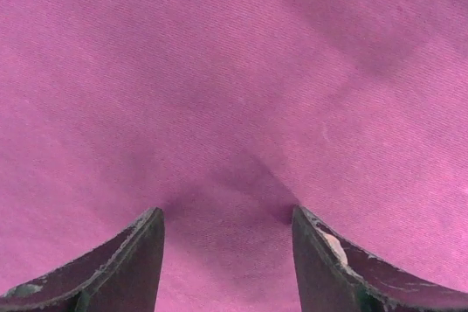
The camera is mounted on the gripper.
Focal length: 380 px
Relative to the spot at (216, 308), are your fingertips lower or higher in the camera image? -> higher
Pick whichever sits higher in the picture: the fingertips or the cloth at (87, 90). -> the cloth at (87, 90)
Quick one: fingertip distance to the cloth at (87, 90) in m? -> 0.071
